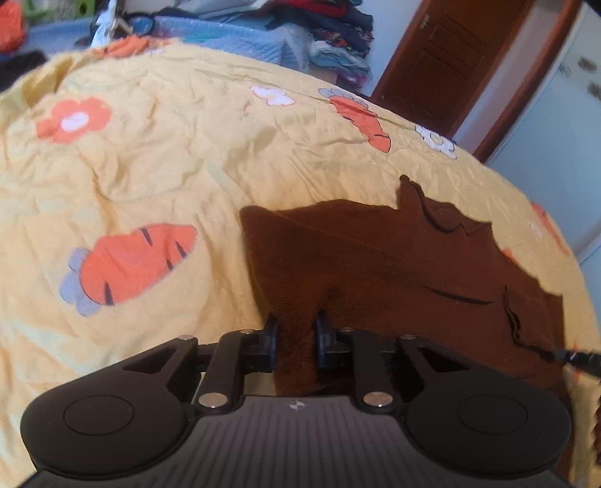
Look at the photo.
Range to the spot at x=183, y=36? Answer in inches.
21.5 in or so.
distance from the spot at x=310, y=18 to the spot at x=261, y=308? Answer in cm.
Around 187.6 cm, point to point.
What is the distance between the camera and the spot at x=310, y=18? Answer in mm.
That's 1293 mm.
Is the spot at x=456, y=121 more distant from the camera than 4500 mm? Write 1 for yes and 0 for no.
0
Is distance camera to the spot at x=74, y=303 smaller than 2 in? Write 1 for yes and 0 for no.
0
